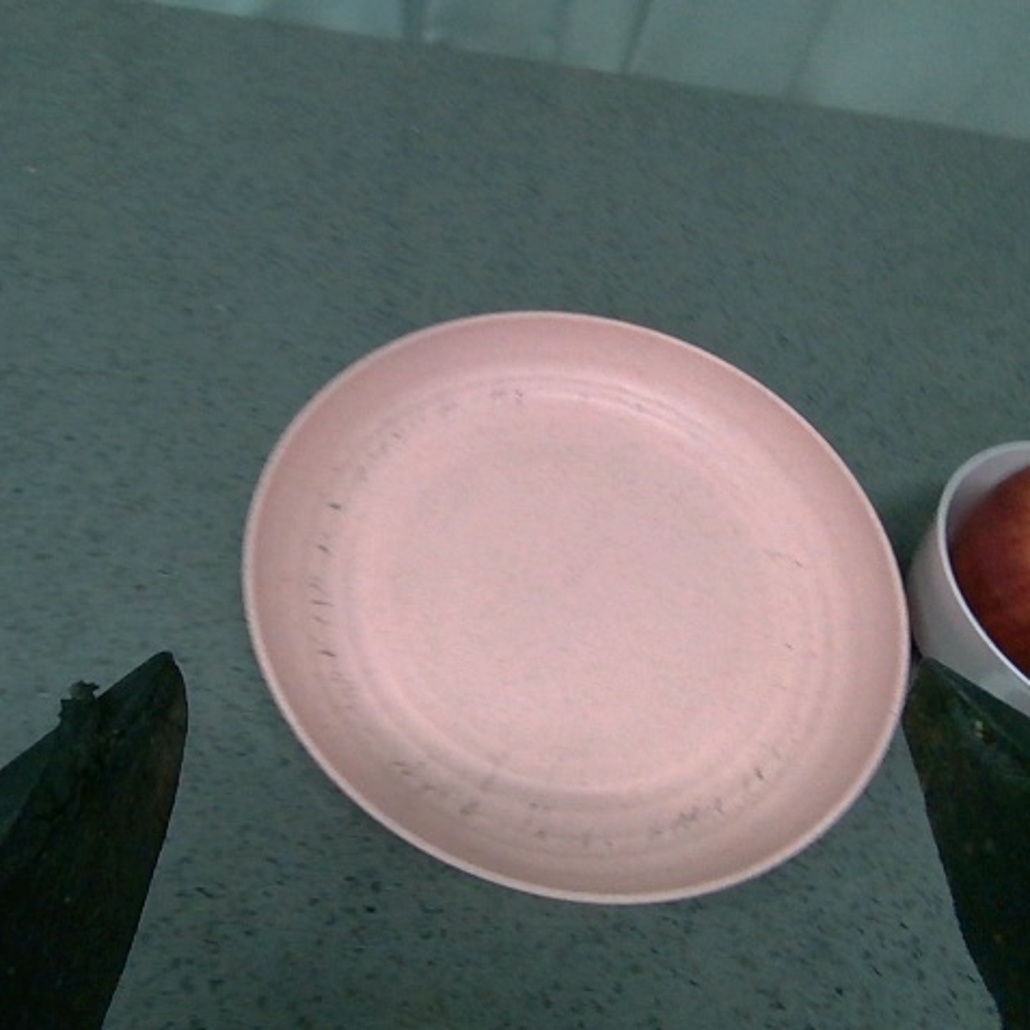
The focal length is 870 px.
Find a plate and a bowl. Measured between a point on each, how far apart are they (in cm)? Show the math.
Plate: pixel (577, 605), depth ≈ 30.7 cm
Bowl: pixel (946, 631), depth ≈ 28.8 cm
Difference across the image ≈ 12.2 cm
Depth difference = 30.7 - 28.8 = 1.9 cm
Straight-line distance = √(difference across the image² + depth difference²) = √(12.2² + 1.9²) = 12.3 cm
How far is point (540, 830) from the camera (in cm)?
26.3
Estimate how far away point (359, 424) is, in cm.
32.5
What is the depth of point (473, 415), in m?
0.345
